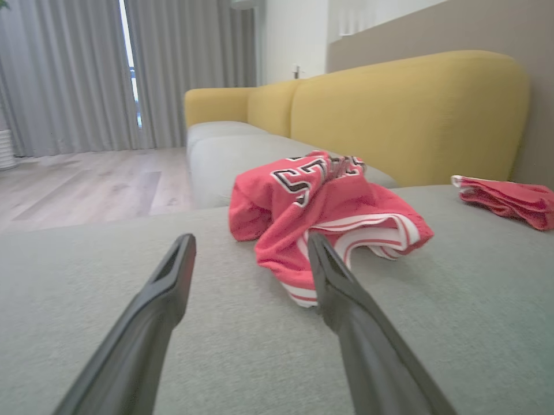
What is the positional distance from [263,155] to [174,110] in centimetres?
291.1

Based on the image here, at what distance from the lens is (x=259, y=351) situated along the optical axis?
208 mm

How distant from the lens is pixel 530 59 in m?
0.81

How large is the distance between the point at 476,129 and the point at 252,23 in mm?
3396

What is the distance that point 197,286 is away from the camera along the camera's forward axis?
0.27m

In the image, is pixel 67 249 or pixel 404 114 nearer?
pixel 67 249

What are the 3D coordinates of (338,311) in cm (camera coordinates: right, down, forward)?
(1.7, 3.0, 8.0)

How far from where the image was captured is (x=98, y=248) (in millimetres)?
338

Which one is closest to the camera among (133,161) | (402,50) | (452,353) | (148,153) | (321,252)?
(321,252)

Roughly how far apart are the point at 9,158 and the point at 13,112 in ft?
2.83

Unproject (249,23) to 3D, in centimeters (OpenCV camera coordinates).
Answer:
(-33.6, -219.8, 338.3)

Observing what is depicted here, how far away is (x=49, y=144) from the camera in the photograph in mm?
3099

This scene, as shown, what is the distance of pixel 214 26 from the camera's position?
3269 mm

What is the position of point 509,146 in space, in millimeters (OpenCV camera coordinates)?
(644, -170, 826)

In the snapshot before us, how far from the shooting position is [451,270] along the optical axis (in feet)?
1.02

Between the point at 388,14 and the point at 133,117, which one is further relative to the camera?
the point at 133,117

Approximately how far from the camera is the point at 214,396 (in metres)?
0.18

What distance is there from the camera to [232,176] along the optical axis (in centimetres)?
77.9

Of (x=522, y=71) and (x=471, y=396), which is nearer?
(x=471, y=396)

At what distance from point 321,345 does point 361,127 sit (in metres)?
0.97

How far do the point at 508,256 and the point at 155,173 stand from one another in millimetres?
2309

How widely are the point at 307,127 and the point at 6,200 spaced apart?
6.394 ft

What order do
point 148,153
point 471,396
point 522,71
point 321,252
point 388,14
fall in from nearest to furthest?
point 321,252, point 471,396, point 522,71, point 388,14, point 148,153
